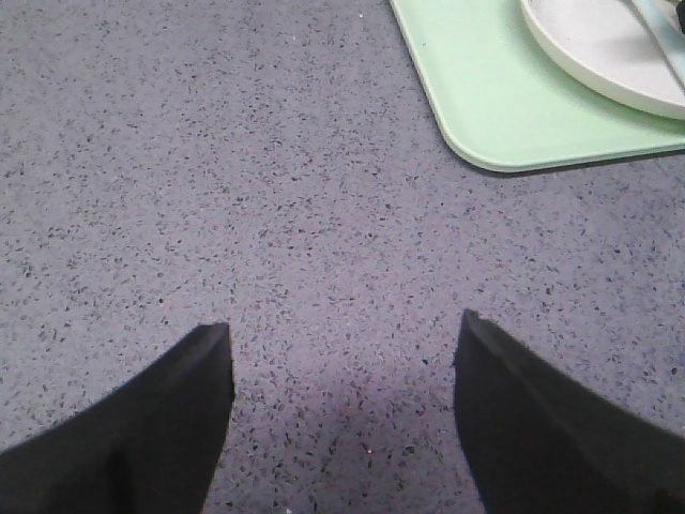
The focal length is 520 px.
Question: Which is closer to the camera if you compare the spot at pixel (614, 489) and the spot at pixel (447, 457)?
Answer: The spot at pixel (614, 489)

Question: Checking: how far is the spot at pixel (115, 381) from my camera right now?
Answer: Around 22.3 cm

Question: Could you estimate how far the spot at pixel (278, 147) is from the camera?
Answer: Around 29.7 cm

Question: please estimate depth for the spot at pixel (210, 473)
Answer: Around 10.1 cm

